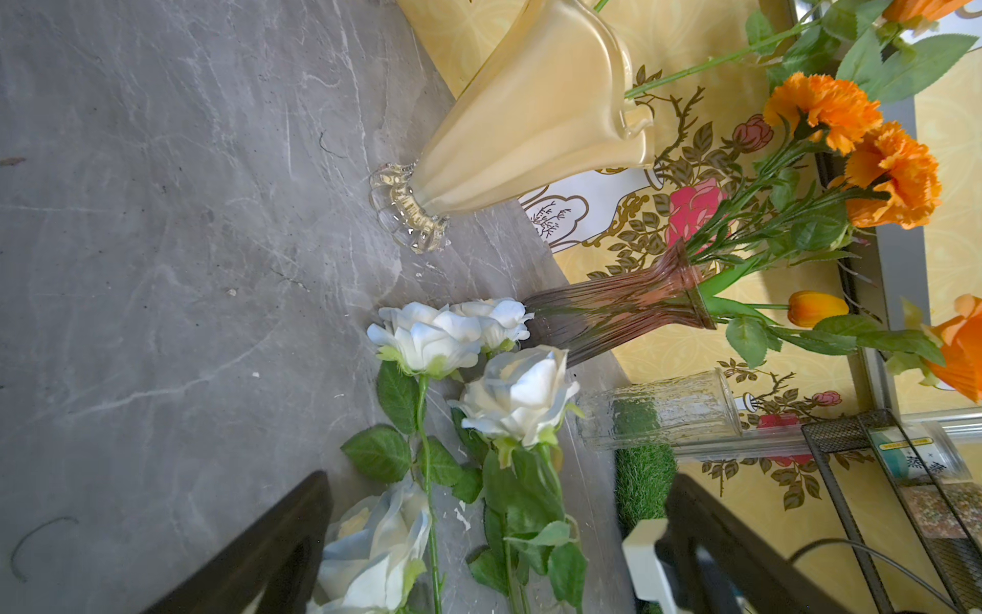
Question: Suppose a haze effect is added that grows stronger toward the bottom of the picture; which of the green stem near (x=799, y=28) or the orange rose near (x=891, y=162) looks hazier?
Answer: the orange rose

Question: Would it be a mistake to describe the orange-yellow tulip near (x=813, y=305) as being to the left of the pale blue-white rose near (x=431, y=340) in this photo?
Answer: yes

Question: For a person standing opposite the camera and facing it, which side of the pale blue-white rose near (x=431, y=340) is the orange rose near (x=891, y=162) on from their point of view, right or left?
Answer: left

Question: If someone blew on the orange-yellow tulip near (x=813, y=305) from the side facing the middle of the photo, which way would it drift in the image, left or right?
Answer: right

